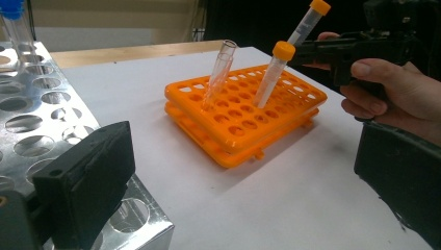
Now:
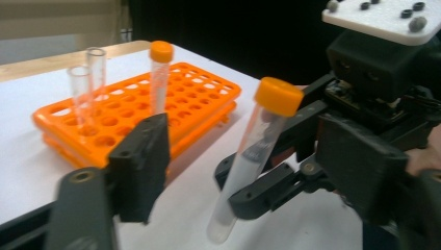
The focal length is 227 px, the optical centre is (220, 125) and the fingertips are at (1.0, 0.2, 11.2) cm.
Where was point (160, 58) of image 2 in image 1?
[282, 56]
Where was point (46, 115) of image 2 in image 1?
[175, 89]
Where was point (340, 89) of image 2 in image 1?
out of view
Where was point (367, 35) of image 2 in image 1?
out of view
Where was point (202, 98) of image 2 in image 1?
[293, 98]
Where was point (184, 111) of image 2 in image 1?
[280, 107]
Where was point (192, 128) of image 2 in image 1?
[286, 123]
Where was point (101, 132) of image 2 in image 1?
[217, 111]
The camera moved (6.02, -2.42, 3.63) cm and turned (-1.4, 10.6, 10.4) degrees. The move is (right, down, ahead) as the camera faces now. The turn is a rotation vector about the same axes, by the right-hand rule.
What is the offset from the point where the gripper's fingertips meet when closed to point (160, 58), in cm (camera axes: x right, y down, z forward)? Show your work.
In image 1: (282, 56)
Lens distortion: small
Corrected for the turn = (282, 56) rotated by (1.4, -10.6, -10.4) degrees = (226, 46)
Shift in x = 226 - 160 = 66 px
Pixels from centre = 226 - 220 = 6 px
Depth = (focal length * move right - pixels from centre * move ahead) / shift = (227 * 6.02 - 6 * 3.63) / 66 = (1366.54 - 21.78) / 66 = 1344.76 / 66 = 20.4 cm
Right of the camera = (x - centre x) * depth / focal length = (160 - 220) * 20.4 / 227 = -5.4 cm
Down from the camera = (y - centre y) * depth / focal length = (58 - 125) * 20.4 / 227 = -6.0 cm
From the fingertips = (right, down, depth) - fingertips = (-5.4, -6.0, 20.4) - (1.0, 0.2, 11.2) = (-6.4, -6.2, 9.2) cm
Would the fingertips close on that exact spot? no
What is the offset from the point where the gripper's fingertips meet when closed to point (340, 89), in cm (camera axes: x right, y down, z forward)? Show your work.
In image 1: out of view, so can't triangulate
Depth: about 15.5 cm
Right of the camera = (x - centre x) * depth / focal length = (340 - 220) * 15.5 / 227 = 8.2 cm
Down from the camera = (y - centre y) * depth / focal length = (89 - 125) * 15.5 / 227 = -2.5 cm
From the fingertips = (right, down, depth) - fingertips = (8.2, -2.5, 15.5) - (1.0, 0.2, 11.2) = (7.2, -2.7, 4.3) cm
Would the fingertips close on that exact spot? no
